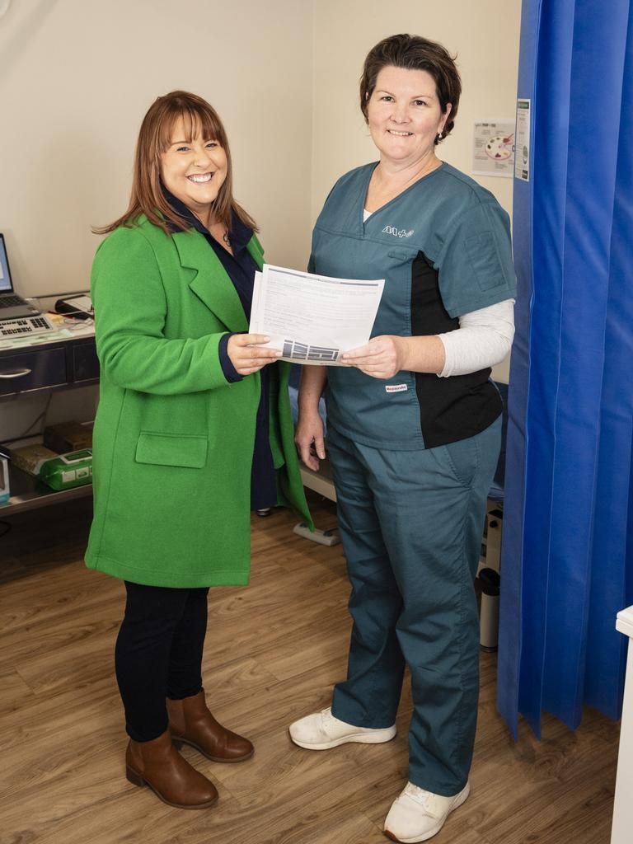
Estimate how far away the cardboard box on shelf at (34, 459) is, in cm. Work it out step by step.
Opposite edges: (9, 456), (58, 456)
Real size ≈ 15.6 cm
Size in the image = 58 − 9 = 49 px
Focal length ≈ 920 px
Distance = focal length × real size / size in the image = 920 × 15.6 / 49 = 292.9 cm
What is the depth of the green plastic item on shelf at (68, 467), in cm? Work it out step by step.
Opposite edges: (38, 478), (92, 465)
Real size ≈ 17.6 cm
Size in the image = √((92 − 38)² + (478 − 465)²) = 56 px
Distance = focal length × real size / size in the image = 920 × 17.6 / 56 = 289.1 cm
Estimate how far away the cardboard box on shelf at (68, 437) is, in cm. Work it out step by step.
Opposite edges: (43, 441), (92, 433)
Real size ≈ 16.8 cm
Size in the image = √((92 − 43)² + (441 − 433)²) = 50 px
Distance = focal length × real size / size in the image = 920 × 16.8 / 50 = 309.1 cm
